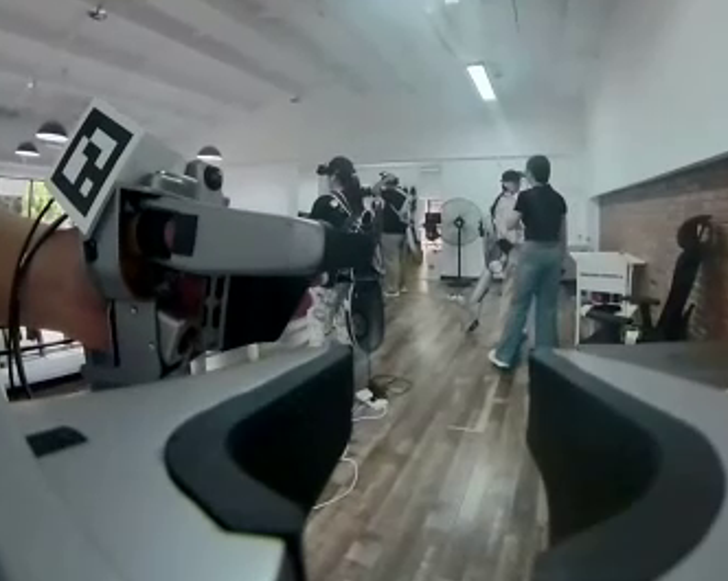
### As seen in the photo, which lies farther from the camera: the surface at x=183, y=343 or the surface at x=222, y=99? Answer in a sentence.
For the surface at x=183, y=343 versus the surface at x=222, y=99, the deeper object is the surface at x=222, y=99.

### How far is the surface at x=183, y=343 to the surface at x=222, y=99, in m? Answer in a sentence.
The distance of the surface at x=183, y=343 from the surface at x=222, y=99 is about 6.3 m.

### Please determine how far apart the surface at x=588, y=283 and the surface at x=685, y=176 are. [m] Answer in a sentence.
The 3D distance between the surface at x=588, y=283 and the surface at x=685, y=176 comes to 1.0 m.

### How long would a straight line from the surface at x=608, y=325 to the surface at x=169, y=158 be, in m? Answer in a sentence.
A straight line from the surface at x=608, y=325 to the surface at x=169, y=158 would be 1.9 m long.

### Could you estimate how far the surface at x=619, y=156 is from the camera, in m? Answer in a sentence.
The photo places the surface at x=619, y=156 at a depth of 2.3 m.

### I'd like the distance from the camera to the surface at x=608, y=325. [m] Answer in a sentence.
The depth of the surface at x=608, y=325 is 1.5 m.

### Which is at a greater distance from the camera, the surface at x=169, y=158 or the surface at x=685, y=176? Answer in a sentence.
Out of the surface at x=169, y=158 and the surface at x=685, y=176, the one further from the camera is the surface at x=685, y=176.

